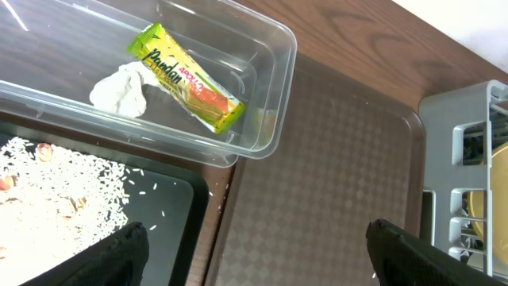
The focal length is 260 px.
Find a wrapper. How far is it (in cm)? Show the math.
Location: (186, 77)
Opposite edges: (139, 34), (233, 123)
Size in the image = √((233 − 139)² + (123 − 34)²) = 129 px
Actual size ≈ 13.5 cm
Depth = focal length × actual size / size in the image = 260 × 13.5 / 129 = 27.2 cm
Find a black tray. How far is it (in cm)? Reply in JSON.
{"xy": [171, 214], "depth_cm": 28.2}
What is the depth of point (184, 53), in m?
0.28
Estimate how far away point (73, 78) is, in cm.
26.9
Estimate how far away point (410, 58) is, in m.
0.47
